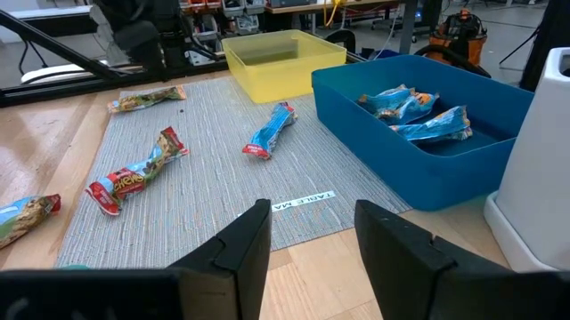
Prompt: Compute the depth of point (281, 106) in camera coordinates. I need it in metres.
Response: 0.414 metres

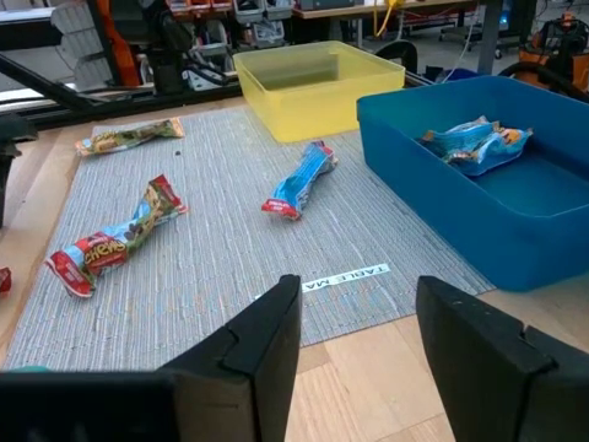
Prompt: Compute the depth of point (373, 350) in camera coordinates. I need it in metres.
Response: 0.232 metres

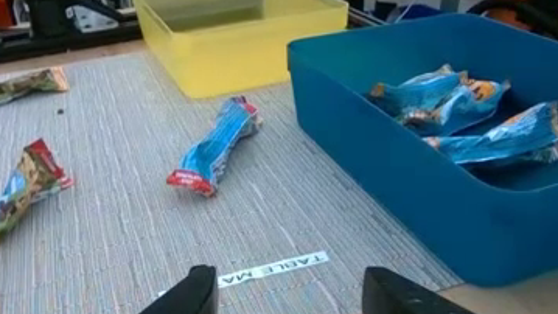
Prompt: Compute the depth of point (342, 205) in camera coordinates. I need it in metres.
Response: 0.339 metres

